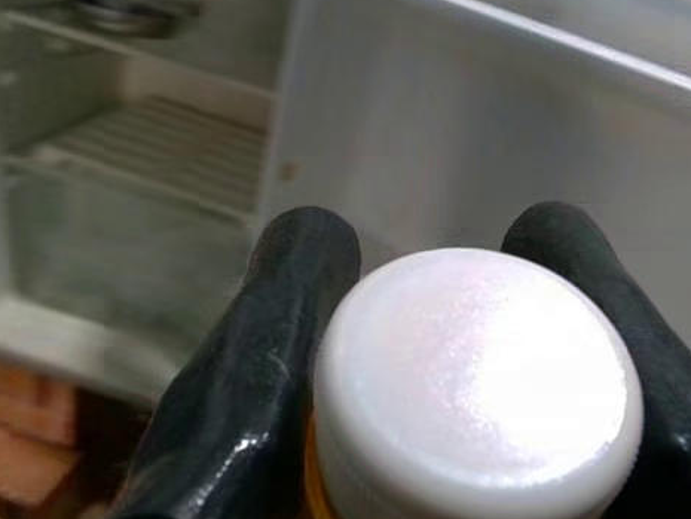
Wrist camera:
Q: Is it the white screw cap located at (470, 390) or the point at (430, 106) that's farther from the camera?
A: the point at (430, 106)
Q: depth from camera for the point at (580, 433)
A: 55 millimeters
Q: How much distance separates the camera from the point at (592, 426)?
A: 55 millimeters
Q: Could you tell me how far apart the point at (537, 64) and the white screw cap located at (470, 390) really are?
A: 281 millimeters
